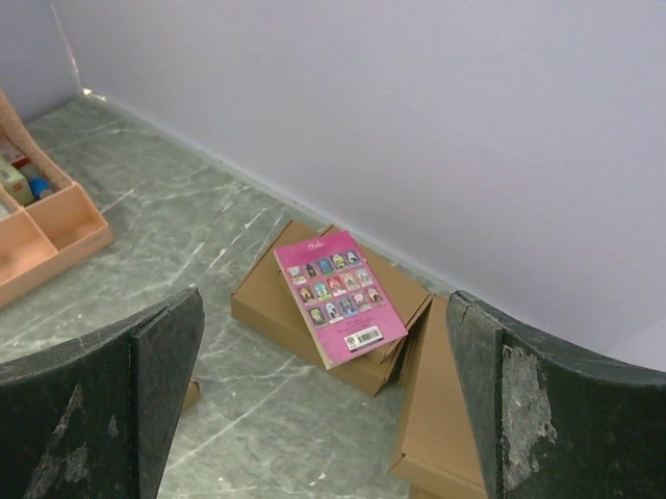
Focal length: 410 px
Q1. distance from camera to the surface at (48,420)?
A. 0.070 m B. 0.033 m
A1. A

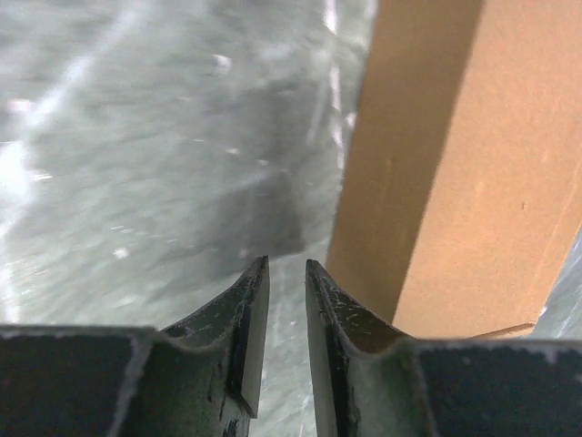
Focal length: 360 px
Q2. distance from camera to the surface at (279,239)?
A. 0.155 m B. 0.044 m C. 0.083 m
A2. A

